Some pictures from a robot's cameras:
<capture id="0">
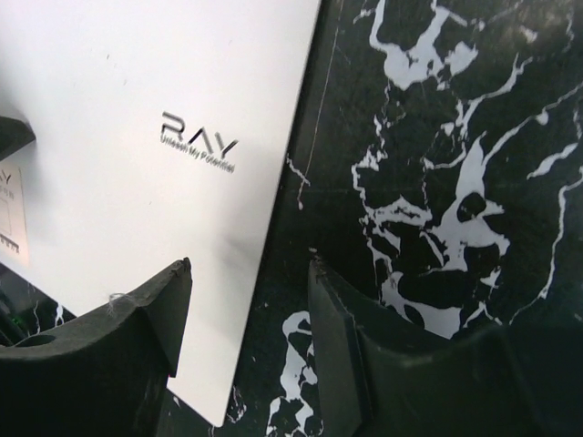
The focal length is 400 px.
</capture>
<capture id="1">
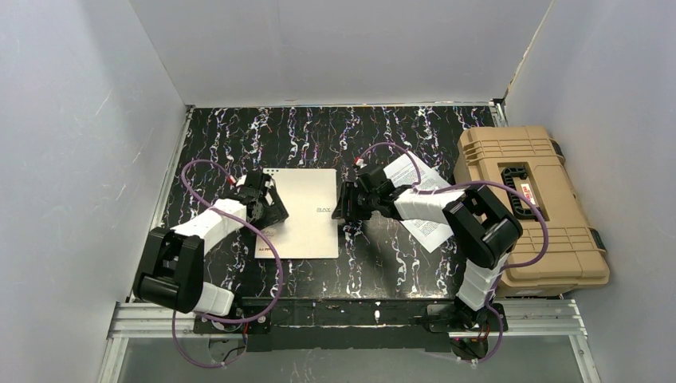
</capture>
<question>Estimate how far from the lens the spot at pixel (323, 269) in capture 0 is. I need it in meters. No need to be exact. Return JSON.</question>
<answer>{"estimate_m": 0.13}</answer>
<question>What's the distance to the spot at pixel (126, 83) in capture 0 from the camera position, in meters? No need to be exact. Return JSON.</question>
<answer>{"estimate_m": 0.17}</answer>
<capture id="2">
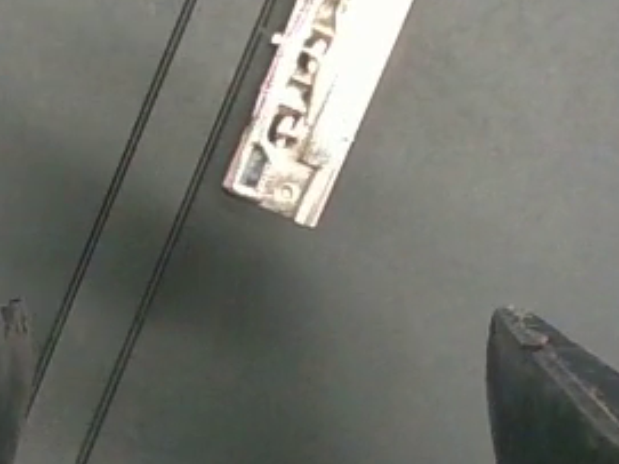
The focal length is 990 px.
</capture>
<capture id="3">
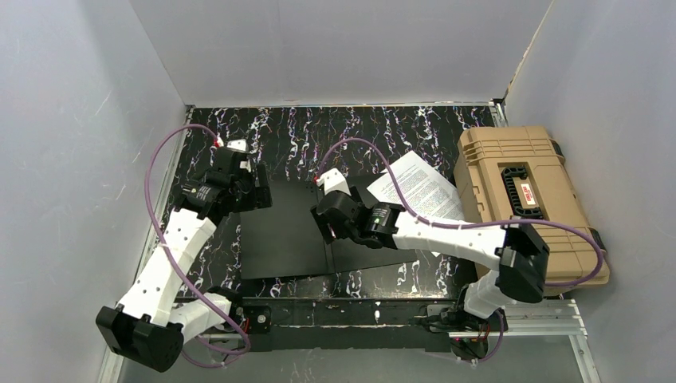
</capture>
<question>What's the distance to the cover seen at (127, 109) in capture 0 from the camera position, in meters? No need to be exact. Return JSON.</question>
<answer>{"estimate_m": 0.18}</answer>
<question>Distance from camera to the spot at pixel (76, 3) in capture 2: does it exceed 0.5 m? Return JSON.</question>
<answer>{"estimate": false}</answer>
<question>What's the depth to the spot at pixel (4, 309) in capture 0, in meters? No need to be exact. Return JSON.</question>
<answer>{"estimate_m": 0.37}</answer>
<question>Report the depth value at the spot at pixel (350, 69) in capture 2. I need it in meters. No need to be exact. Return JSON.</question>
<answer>{"estimate_m": 0.27}</answer>
